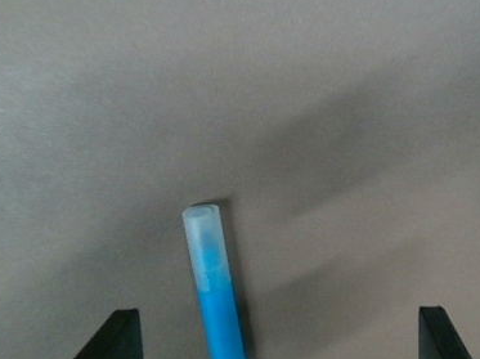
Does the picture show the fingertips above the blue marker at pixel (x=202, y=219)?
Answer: No.
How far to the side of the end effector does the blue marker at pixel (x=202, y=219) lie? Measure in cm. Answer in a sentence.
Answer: Lining my fingers up with the blue marker at pixel (x=202, y=219) takes a sideways move of 3.6 centimetres left.
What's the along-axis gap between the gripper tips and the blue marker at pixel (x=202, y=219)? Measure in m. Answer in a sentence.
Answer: The fingertips would come level with the blue marker at pixel (x=202, y=219) after a forward move of 0.051 metres.
